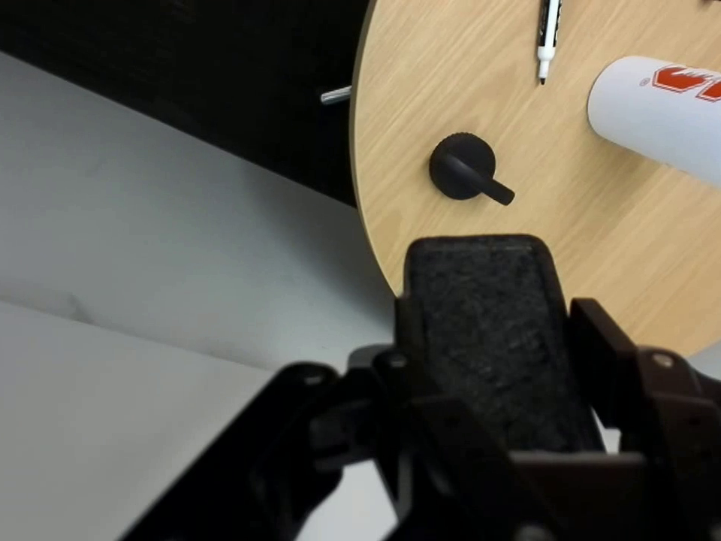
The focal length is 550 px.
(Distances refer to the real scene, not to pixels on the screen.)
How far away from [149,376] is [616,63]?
542 mm

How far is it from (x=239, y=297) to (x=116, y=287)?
0.140 m

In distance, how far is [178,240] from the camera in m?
0.698

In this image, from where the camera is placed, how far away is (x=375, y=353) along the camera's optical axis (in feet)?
0.427

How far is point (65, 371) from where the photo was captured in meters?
0.392

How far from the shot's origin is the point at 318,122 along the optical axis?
126.3 centimetres

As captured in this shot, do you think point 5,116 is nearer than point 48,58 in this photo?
Yes

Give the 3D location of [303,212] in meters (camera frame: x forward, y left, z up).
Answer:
(1.106, 0.113, 0.116)

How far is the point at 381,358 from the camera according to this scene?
0.125m

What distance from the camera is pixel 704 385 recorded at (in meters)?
0.120

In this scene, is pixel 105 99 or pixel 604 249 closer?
pixel 604 249

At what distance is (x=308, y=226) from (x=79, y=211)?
446mm

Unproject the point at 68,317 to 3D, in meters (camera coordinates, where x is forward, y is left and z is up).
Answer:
(0.464, 0.237, -0.038)

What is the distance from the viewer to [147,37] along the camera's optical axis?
1.114m

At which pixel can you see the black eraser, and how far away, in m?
(499, 345), 0.158 m

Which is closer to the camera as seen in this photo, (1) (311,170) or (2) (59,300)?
(2) (59,300)

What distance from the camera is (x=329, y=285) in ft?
2.660

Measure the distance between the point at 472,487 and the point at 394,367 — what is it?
0.046 meters
